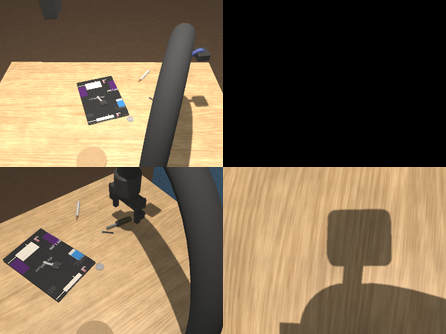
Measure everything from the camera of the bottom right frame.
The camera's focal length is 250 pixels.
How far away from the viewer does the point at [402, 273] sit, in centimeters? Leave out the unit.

20.7

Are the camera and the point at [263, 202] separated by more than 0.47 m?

No

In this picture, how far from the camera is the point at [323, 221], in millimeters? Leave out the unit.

226

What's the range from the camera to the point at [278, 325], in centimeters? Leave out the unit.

21.5

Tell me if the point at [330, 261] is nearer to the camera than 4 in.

No

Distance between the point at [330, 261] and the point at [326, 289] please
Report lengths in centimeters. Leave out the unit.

2.5

